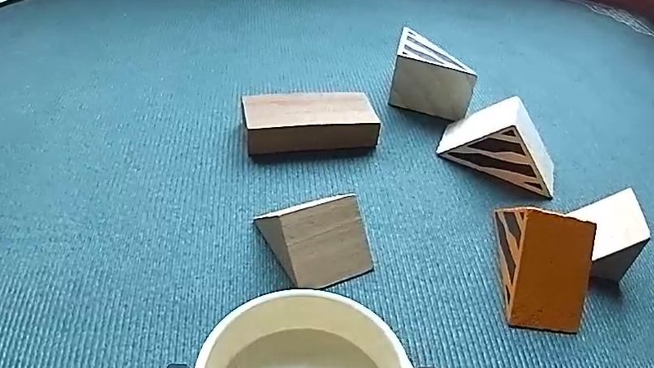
(1) Scanning the photo from the right edge inward, does the orange block @ (543, 267) show up later than the brown bar @ (311, 123)?
1) no 2) yes
Solution: 1
(2) If the plain wedge @ (317, 241) were mistakenly moved to exactly where the orange block @ (543, 267) is, would it shift to the left or right?
1) left 2) right
Solution: 2
(3) Suppose the pale wedge @ (616, 229) gets bumped leftward in the photo. Does that move it toward the centre?
1) no 2) yes
Solution: 2
(4) If the pale wedge @ (616, 229) were moved slightly rightward in the frame, would it get farther from the plain wedge @ (317, 241) in the image?
1) no 2) yes
Solution: 2
(5) Working up from the photo's lower edge, would the pale wedge @ (616, 229) be met sooner than the brown bar @ (311, 123)?
1) no 2) yes
Solution: 2
